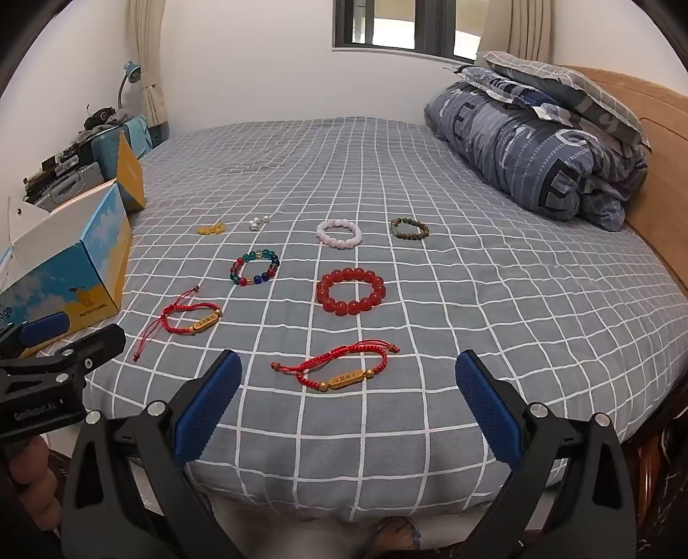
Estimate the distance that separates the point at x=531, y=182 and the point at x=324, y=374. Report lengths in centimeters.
Approximately 60.4 cm.
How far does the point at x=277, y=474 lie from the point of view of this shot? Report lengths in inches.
It's roughly 5.9 in from the lens.
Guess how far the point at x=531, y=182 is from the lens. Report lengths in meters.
0.484 m, roughly.
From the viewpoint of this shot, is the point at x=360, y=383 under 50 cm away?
yep
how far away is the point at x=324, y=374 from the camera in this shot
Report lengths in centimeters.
It's roughly 21.4 cm from the lens.
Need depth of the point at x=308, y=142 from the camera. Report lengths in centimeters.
Depth: 93.1 cm.
